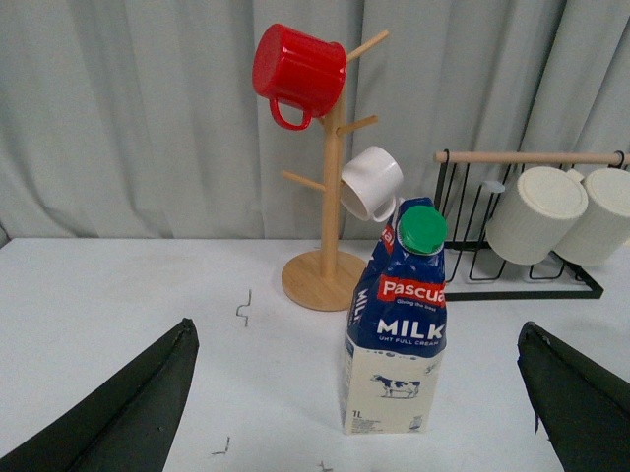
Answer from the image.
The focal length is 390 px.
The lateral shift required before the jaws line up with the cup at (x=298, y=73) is 0.9 inches left.
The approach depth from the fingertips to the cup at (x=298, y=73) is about 11.9 inches.
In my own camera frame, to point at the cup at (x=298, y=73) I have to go up.
